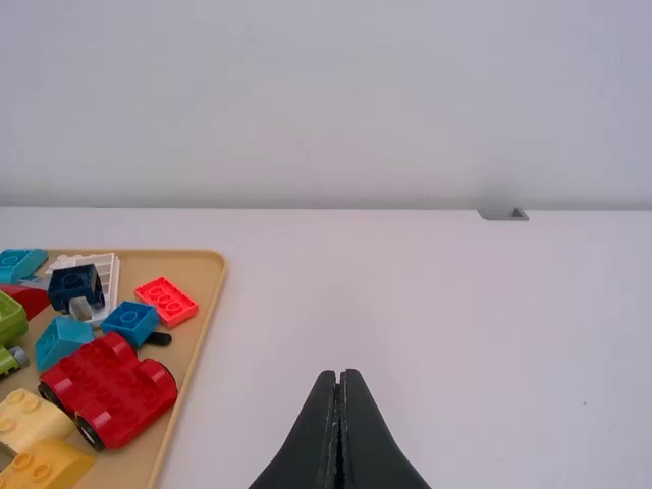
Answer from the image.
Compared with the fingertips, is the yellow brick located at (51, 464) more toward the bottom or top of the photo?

bottom

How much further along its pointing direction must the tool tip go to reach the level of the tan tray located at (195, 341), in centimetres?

~20.6 centimetres

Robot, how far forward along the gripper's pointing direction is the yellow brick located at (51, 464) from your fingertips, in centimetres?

~8.6 centimetres

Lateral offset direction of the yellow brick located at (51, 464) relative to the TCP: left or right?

left

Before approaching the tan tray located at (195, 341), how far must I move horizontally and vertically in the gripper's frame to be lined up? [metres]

left 0.123 metres and down 0.154 metres

